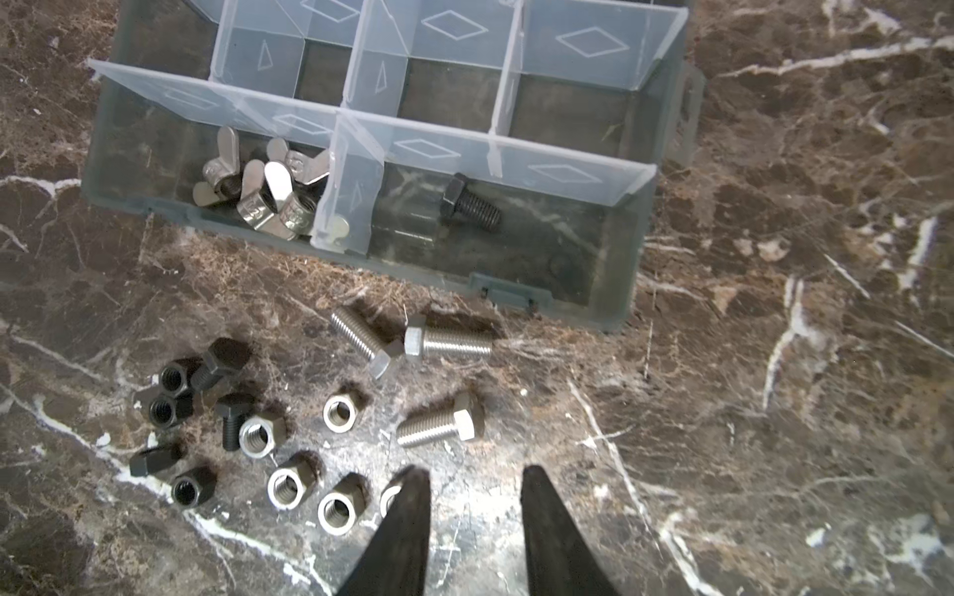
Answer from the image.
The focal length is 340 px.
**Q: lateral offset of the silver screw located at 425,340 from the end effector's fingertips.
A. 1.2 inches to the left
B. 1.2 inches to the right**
A

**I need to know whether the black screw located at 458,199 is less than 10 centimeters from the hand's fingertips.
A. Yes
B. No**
B

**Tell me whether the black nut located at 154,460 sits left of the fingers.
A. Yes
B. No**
A

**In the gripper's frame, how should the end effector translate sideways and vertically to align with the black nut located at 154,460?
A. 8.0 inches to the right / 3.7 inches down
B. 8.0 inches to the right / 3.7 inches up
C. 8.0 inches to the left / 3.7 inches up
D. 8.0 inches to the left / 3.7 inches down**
D

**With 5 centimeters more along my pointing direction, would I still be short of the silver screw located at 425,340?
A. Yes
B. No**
A

